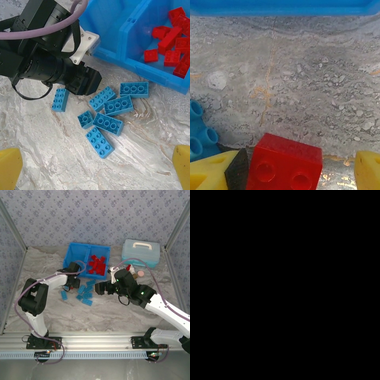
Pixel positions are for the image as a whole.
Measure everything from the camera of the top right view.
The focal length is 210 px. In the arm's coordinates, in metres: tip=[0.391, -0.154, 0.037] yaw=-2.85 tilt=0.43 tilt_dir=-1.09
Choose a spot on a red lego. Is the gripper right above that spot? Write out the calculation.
Red lego: pixel (283, 171)
Where the gripper would land: (299, 162)
Offset right in the picture ≈ -0.007 m
Offset up in the picture ≈ -0.004 m
Picture right, in the arm's axes = (cos(yaw), sin(yaw)) = (cos(-2.85), sin(-2.85)) = (-0.958, -0.287)
Picture up, in the arm's axes = (-sin(yaw), cos(yaw)) = (0.287, -0.958)
Move = offset right × picture right + offset up × picture up = -0.007 × (-0.958, -0.287) + (-0.004) × (0.287, -0.958) = (0.006, 0.006) m
Target = tip + move = (0.391, -0.154) + (0.006, 0.006) = (0.397, -0.148) m
Length of the move = √(0.006² + 0.006²) = 0.008 m
Lined up (within 0.02 m)? 0.008 < 0.02, so yes
